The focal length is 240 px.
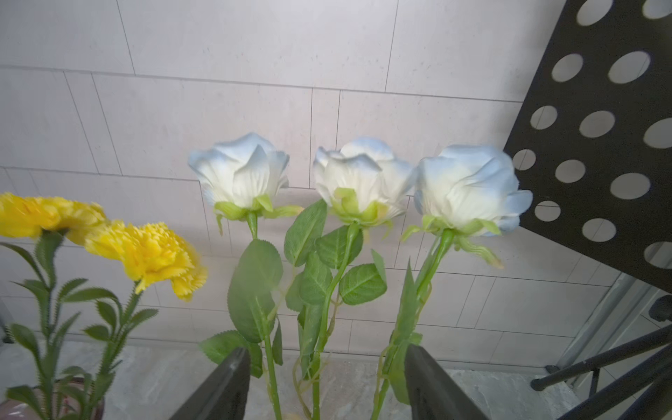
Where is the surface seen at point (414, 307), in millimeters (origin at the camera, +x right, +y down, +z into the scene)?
(58, 57, 159)

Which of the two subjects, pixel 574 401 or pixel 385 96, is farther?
pixel 574 401

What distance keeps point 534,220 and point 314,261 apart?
0.267 metres

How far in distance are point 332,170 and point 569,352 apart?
25.50 inches

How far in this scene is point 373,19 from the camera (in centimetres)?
27.4

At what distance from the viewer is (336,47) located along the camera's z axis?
0.286 meters

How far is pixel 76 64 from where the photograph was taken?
11.96 inches

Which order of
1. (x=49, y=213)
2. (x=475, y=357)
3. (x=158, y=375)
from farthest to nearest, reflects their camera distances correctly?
1. (x=475, y=357)
2. (x=158, y=375)
3. (x=49, y=213)

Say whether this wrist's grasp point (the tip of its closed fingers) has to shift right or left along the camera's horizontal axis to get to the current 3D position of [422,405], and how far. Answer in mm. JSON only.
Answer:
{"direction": "right", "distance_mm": 31}

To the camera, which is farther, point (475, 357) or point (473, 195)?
point (475, 357)

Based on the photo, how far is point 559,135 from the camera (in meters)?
0.243

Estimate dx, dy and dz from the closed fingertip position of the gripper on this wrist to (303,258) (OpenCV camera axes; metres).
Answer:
(-0.021, -0.020, 0.090)

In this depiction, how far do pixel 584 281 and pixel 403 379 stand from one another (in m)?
0.478

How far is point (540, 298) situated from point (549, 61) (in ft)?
1.245

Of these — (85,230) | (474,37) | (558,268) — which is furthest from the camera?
(558,268)

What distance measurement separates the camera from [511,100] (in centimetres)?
30.2

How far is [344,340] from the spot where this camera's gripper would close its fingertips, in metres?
0.430

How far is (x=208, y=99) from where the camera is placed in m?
0.315

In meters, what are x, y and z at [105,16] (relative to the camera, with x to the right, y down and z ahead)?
(-0.267, -0.225, 0.282)

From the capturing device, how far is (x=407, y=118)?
0.315 m

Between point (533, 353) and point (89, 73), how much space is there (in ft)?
2.885

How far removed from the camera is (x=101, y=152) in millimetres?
348

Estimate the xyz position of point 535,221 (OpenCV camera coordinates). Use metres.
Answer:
(0.239, 0.005, 0.271)

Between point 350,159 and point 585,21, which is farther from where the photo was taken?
point 585,21

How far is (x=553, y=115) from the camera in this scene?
245mm

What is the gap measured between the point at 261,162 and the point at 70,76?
35.5cm

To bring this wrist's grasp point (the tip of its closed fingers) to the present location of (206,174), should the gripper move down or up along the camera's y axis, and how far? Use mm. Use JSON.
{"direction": "up", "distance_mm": 78}
